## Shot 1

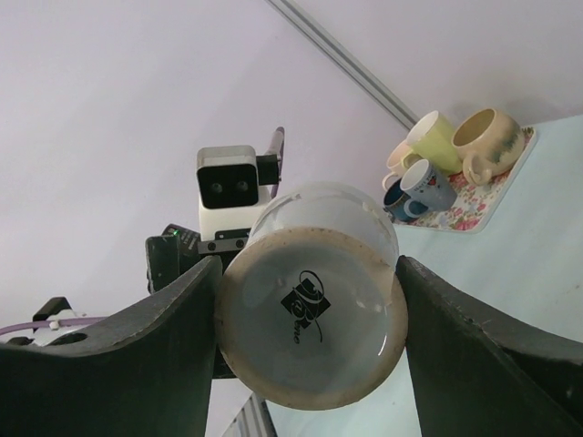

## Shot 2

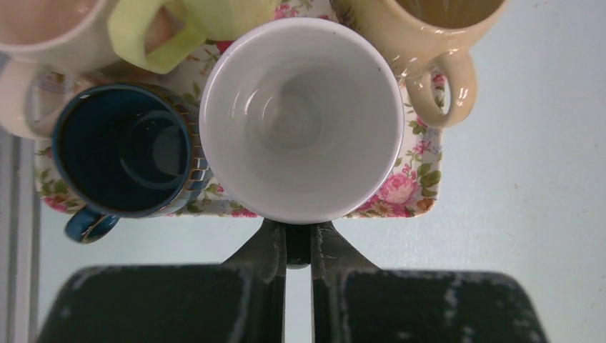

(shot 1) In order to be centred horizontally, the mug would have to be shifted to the left.
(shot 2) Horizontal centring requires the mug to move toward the right.
